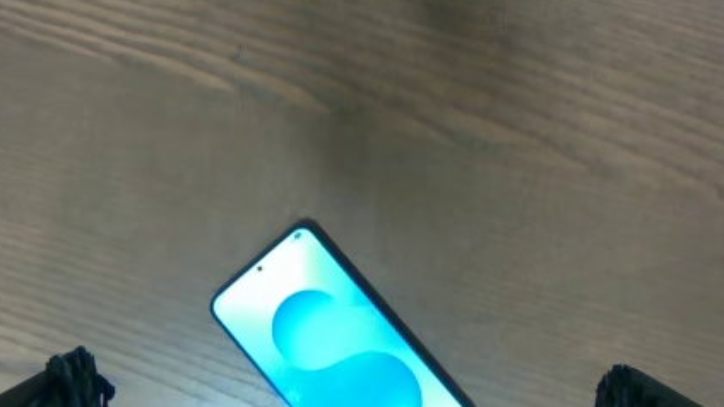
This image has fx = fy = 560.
> Find the distance between the spot at 384,383 and the spot at 608,216.
(A) 16.7 cm
(B) 1.6 cm
(C) 3.5 cm
(D) 7.6 cm
A
> distance camera the spot at 483,204
(A) 33.6 cm
(B) 17.6 cm
(C) 63.9 cm
(D) 9.3 cm
A
> What's the depth to the spot at 310,81?
(A) 34.2 cm
(B) 72.1 cm
A
> how far between the spot at 201,86 and the spot at 442,293
(A) 19.2 cm
(B) 31.7 cm
A
> How far back from the lens is the spot at 384,383?
(A) 31.0 cm
(B) 14.2 cm
A
> How far off is the spot at 442,293 from whoever took this picture?
(A) 32.7 cm
(B) 53.4 cm
A
